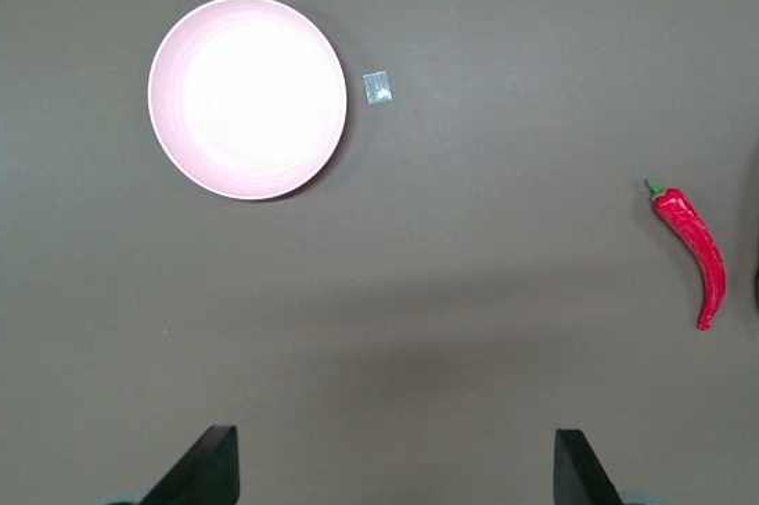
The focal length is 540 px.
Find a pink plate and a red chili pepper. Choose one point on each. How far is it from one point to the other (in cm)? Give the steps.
Pink plate: at (248, 98), depth ≈ 54.4 cm
Red chili pepper: at (672, 206), depth ≈ 54.3 cm
Gap in the image plane ≈ 44.4 cm
Depth gap = 54.4 - 54.3 = 0.1 cm
Total distance = √(gap in the image plane² + depth gap²) = √(44.4² + 0.1²) = 44.4 cm
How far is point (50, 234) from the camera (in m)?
0.571
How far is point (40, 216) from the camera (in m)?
0.569
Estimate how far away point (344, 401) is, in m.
0.591
